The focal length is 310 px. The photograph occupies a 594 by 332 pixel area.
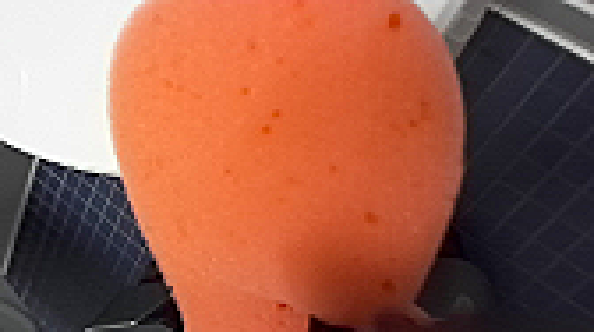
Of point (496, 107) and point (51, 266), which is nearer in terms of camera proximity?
point (496, 107)

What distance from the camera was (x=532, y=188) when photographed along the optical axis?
0.526 metres

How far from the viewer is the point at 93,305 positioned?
92.8cm

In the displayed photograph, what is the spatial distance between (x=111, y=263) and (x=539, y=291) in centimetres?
100.3

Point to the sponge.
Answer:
[291, 160]

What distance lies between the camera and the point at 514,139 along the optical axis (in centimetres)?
51.8

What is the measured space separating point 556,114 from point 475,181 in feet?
0.520

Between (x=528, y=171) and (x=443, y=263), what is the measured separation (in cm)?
23.8

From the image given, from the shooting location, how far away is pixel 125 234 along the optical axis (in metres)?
0.830

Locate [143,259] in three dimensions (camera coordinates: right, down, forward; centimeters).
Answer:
(-39.0, 24.4, 82.6)

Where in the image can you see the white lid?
(54, 79)

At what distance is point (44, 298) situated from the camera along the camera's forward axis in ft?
3.276

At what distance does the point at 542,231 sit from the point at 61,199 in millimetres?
1144

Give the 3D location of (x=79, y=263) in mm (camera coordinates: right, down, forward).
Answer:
(-618, 279, 907)

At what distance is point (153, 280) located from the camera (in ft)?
2.091

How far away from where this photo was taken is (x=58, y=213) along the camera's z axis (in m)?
0.892

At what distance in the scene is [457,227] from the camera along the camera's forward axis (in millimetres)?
574

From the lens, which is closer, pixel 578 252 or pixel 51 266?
pixel 578 252

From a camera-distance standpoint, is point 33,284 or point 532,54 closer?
point 532,54
